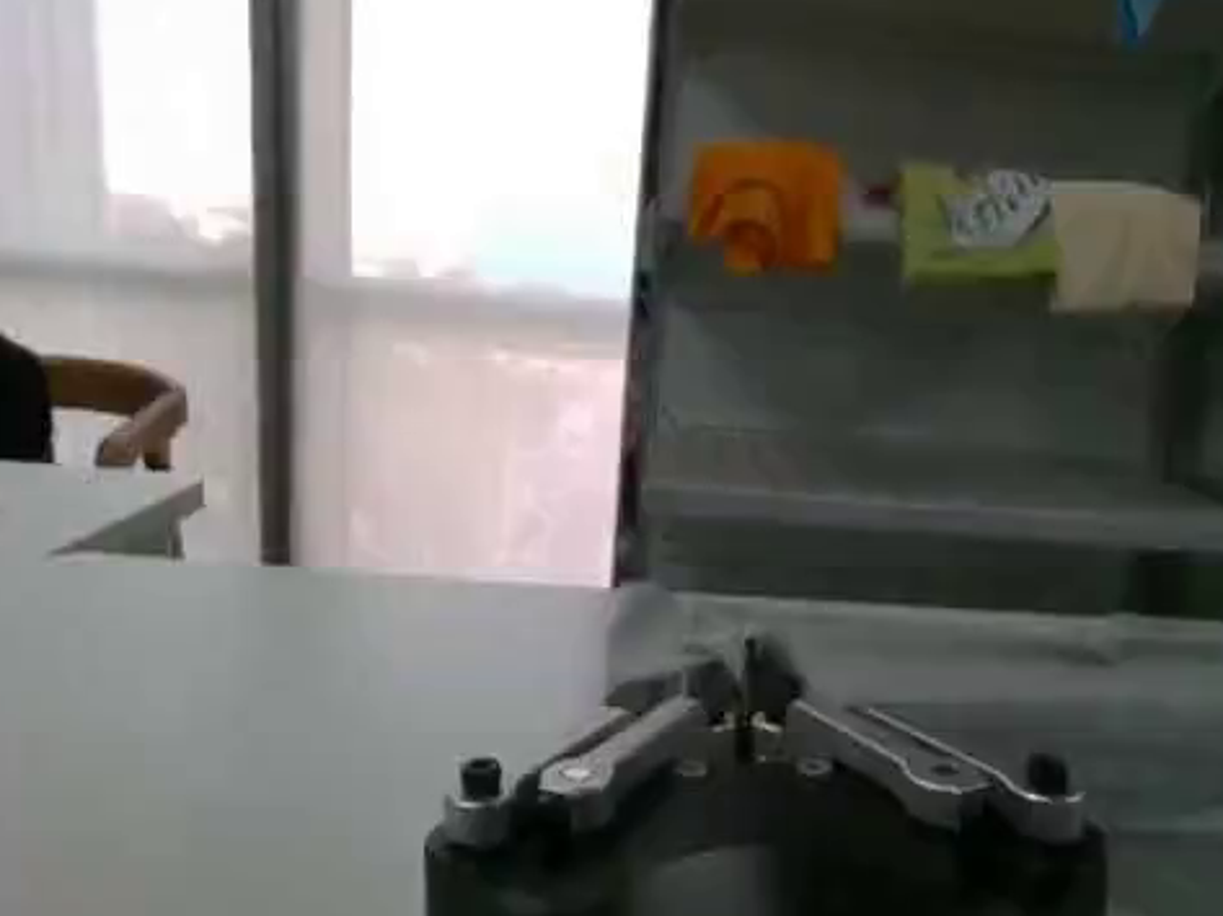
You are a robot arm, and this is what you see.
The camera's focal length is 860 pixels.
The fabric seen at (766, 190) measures 0.18 metres across.
